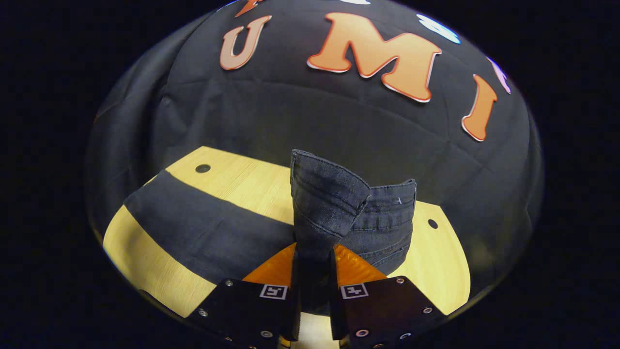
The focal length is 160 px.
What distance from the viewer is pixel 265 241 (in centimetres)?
27.5

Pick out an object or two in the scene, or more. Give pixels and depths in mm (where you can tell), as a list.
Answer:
- light wooden table [145,262]
- dark blue jeans [203,228]: 261 mm

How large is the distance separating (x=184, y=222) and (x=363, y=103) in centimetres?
57.7

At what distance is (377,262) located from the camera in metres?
0.13

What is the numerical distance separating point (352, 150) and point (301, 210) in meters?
0.42

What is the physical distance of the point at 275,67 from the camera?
1.168 feet

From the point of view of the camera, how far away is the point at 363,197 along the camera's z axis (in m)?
0.11

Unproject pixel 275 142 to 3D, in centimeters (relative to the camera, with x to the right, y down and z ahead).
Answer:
(-12.8, -14.7, 53.6)

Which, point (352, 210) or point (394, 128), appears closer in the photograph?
point (352, 210)

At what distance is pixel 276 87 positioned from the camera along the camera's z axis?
0.40m

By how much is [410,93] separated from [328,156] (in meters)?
0.36

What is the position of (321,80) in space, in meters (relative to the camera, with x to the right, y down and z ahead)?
(0.031, -0.318, 0.362)

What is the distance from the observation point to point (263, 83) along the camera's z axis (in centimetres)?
39.8

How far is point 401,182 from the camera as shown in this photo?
52.3 centimetres

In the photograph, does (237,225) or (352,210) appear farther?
(237,225)

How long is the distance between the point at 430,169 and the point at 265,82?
26.53 inches

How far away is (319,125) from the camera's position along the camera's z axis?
1.508 ft
